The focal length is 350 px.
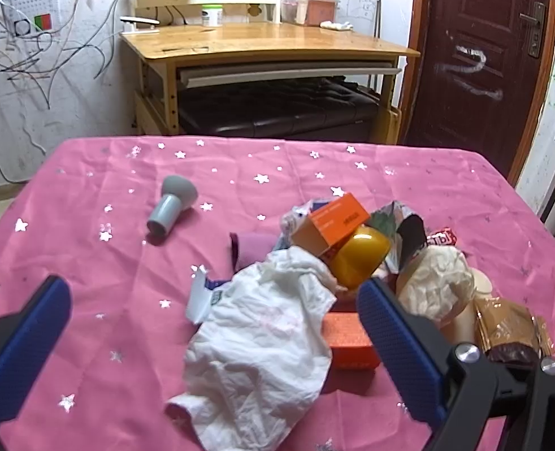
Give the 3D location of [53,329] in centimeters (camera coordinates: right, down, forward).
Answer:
(-6.6, 3.4, 8.7)

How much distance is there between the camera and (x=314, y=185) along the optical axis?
34.8cm

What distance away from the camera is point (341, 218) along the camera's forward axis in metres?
0.224

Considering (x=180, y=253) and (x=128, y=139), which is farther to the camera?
(x=128, y=139)

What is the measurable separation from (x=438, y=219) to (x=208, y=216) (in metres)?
0.222

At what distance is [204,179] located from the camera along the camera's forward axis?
33.6cm

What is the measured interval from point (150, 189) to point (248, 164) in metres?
0.110

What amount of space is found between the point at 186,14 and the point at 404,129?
149.1cm

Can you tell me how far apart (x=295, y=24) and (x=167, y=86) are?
0.951m

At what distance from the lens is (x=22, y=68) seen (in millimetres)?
1086

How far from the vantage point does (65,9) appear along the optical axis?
104.7 centimetres

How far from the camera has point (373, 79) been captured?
2073 mm

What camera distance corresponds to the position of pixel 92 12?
1117mm

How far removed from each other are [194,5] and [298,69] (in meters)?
0.679

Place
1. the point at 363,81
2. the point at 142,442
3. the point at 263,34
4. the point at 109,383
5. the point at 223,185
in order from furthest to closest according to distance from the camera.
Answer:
the point at 363,81 > the point at 263,34 > the point at 223,185 > the point at 109,383 > the point at 142,442

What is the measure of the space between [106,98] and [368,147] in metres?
1.384

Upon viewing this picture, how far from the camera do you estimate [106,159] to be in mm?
348

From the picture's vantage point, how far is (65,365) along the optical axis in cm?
16.3

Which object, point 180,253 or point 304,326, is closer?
point 304,326

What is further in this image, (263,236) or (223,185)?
(223,185)

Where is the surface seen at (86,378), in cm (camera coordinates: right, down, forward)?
(-10.2, 9.0, 16.2)

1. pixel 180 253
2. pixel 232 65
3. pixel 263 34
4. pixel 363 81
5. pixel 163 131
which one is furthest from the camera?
pixel 363 81

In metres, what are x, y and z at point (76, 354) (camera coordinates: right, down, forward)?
(-0.114, 0.080, 0.172)
